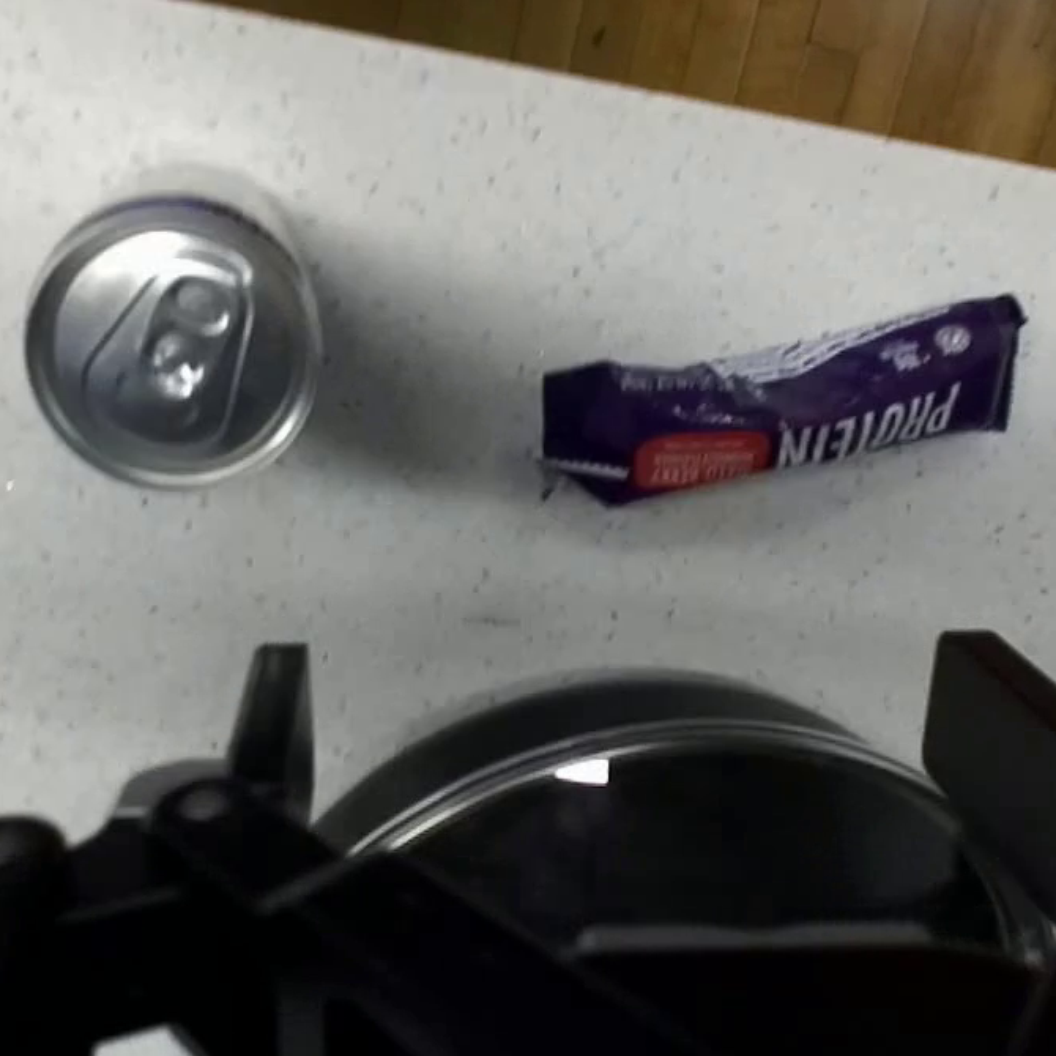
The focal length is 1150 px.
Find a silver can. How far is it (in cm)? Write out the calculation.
Position in the image: (174, 341)
Edges: (120, 197), (223, 478)
Size in pixels = sqrt((223 - 120)^2 + (478 - 197)^2) = 299 px
Physical size ≈ 5.5 cm
Depth = focal length * physical size / size in pixels = 1150 * 5.5 / 299 = 21.2 cm
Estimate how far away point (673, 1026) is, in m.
0.08
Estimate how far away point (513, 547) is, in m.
0.35
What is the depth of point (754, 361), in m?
0.34
